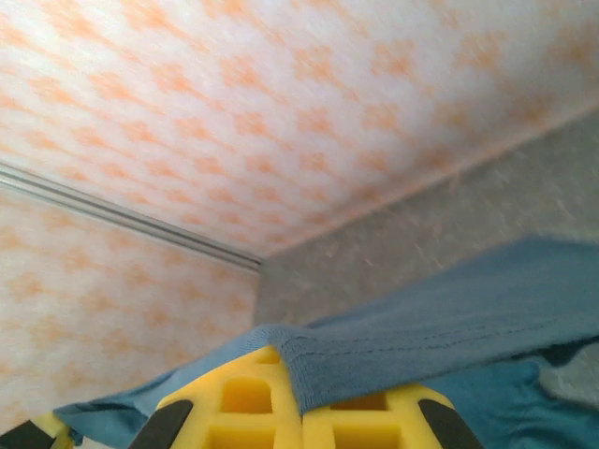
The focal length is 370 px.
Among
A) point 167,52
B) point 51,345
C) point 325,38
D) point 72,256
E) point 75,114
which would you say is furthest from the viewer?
point 72,256

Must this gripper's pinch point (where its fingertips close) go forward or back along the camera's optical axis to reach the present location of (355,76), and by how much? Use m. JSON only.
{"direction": "forward", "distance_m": 0.357}

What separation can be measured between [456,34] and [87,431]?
0.577 meters

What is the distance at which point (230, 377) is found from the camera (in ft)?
0.233

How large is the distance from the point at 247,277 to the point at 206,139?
483 millimetres

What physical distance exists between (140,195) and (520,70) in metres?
0.681

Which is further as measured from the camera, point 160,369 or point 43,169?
point 160,369

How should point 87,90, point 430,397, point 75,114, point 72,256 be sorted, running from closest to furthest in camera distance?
point 430,397 → point 87,90 → point 75,114 → point 72,256

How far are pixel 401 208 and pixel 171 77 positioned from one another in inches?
16.19

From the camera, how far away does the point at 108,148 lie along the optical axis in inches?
24.30

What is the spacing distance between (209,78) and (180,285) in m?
0.531

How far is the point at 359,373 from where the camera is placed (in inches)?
2.86

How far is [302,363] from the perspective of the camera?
0.249 feet

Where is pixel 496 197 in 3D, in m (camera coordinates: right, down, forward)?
(0.266, -0.032, 0.501)

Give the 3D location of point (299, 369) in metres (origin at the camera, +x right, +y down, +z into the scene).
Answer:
(-0.001, 0.030, 0.073)

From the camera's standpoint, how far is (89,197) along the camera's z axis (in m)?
0.760

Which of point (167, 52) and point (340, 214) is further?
point (340, 214)

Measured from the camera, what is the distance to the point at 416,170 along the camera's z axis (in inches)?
23.62

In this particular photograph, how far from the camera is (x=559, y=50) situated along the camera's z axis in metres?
0.396

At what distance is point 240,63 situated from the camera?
0.447 m

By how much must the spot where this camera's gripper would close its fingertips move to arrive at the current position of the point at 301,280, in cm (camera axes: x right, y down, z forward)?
(-0.4, 9.1, 69.3)

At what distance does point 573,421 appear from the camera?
34.6cm

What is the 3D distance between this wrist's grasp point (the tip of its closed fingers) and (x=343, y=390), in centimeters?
2.6

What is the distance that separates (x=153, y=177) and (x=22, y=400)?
1.433 ft

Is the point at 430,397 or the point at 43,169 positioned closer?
the point at 430,397

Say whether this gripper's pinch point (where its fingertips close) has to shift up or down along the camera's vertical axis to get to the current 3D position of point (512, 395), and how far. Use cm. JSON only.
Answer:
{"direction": "down", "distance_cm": 14.7}

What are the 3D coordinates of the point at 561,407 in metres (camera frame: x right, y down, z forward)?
(0.255, 0.184, 0.359)
